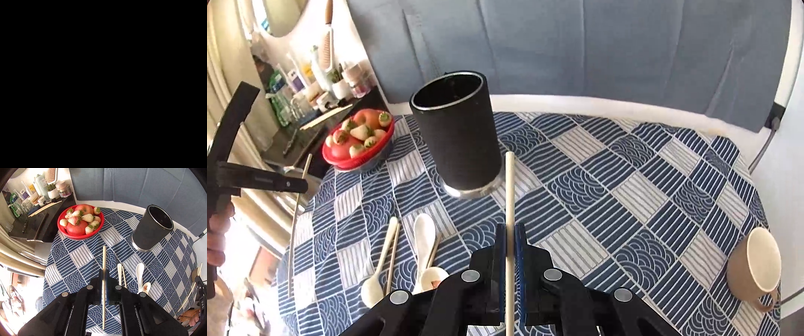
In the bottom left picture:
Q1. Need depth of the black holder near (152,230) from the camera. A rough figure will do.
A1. approximately 19 cm

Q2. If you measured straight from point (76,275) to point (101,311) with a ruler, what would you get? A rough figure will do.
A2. approximately 16 cm

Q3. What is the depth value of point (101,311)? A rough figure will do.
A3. approximately 22 cm

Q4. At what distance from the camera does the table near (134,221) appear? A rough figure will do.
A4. approximately 36 cm

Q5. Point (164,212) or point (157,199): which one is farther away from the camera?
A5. point (157,199)

